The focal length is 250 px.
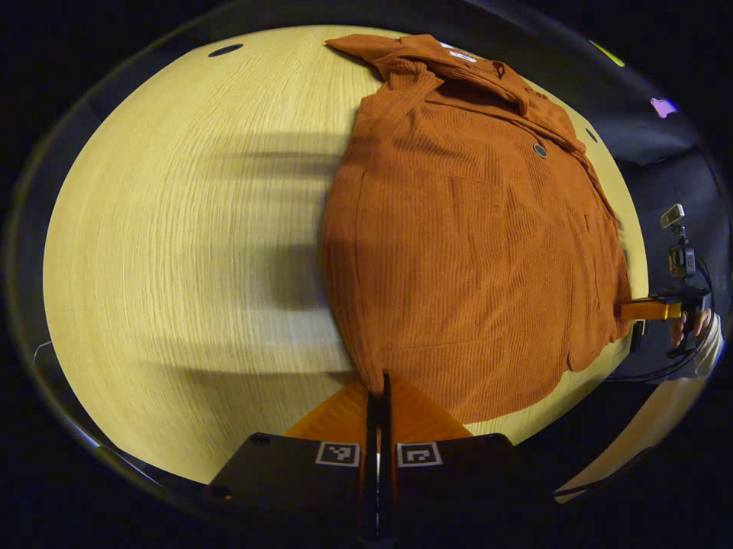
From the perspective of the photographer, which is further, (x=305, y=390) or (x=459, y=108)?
(x=459, y=108)

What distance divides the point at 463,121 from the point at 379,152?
0.349ft

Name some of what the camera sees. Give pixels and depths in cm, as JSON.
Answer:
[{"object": "tabletop", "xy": [188, 252], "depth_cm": 11.8}, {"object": "rust garment", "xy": [471, 244], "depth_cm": 15.9}]

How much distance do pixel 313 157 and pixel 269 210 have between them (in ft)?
0.17

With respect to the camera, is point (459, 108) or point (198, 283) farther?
point (459, 108)

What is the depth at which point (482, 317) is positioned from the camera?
0.16m

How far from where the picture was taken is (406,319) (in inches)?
5.66

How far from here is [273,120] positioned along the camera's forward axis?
0.14 metres

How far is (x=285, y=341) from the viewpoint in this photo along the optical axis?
130 mm

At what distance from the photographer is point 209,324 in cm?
11.9

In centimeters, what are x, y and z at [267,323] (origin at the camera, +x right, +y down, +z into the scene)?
(-5.7, 3.1, 12.9)

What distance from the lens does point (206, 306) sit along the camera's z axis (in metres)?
0.12

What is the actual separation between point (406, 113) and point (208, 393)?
272 millimetres

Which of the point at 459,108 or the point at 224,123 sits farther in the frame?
the point at 459,108

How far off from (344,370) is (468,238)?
0.13 metres

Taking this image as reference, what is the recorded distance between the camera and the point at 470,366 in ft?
0.49

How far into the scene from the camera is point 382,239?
14.6 centimetres

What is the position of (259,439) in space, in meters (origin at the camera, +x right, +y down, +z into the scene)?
(-0.040, 0.066, 0.062)
